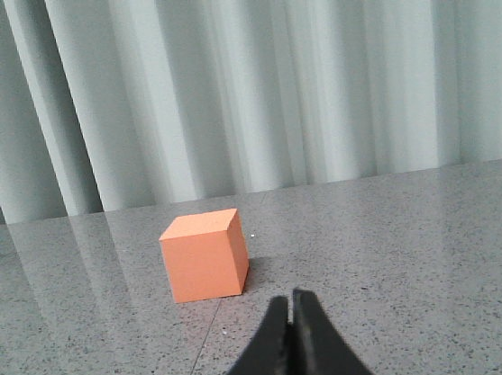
The estimated width of the matte orange cube is 7.9 cm.
The z-distance from the camera to the matte orange cube is 38.1 cm.
